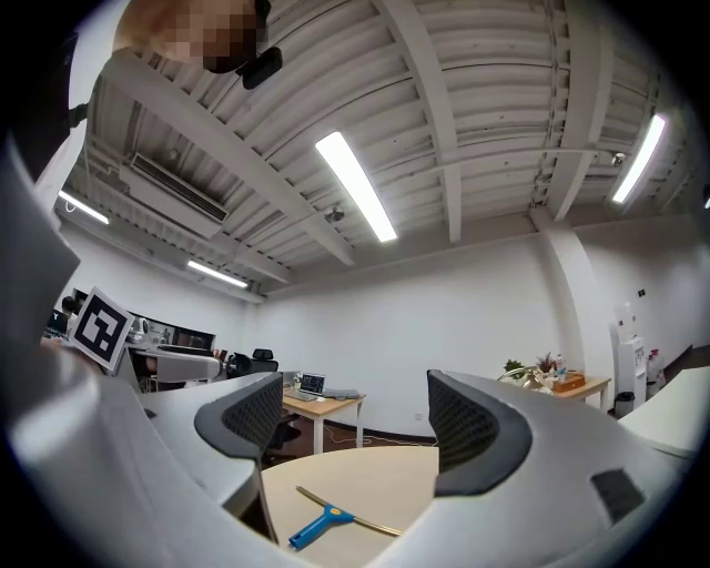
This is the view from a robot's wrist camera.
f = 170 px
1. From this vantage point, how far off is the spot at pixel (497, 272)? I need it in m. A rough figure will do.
2.0
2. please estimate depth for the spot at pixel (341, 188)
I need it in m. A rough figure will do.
1.9
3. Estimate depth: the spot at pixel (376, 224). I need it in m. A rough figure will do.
1.6
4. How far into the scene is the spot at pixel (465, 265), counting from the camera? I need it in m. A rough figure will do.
2.2
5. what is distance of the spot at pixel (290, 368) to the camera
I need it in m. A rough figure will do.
3.1
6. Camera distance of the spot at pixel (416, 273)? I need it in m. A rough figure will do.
2.5
